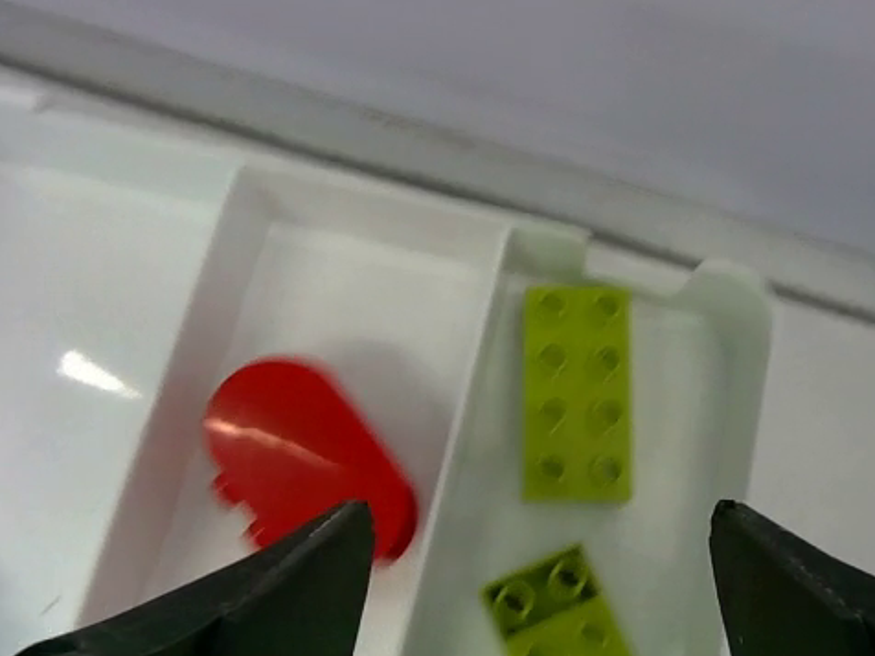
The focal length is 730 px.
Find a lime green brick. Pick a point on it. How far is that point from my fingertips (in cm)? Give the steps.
Where the fingertips would meet: pixel (538, 517), depth ~ 14.9 cm
Lime green brick: pixel (578, 460), depth ~ 20.1 cm
Ahead = object depth - fingertip depth = 20.1 - 14.9 = 5.2 cm
Right of the fingertips ~ 1.1 cm
Down from the fingertips ~ -0.9 cm
Total distance = sqrt(ahead**2 + right**2 + down**2) = sqrt(5.2**2 + 1.1**2 + (-0.9)**2) = 5.4 cm
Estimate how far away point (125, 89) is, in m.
0.249
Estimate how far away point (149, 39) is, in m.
0.245
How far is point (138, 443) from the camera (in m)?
0.190
